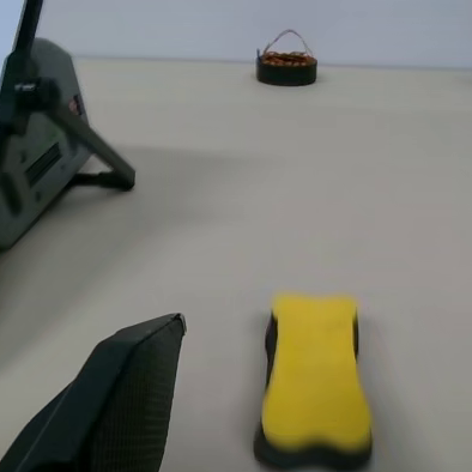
Relative to the camera, the eraser at pixel x=316, y=377 sits at a depth of 16.5 cm.
The eraser at pixel x=316, y=377 has a width of 3.3 cm.
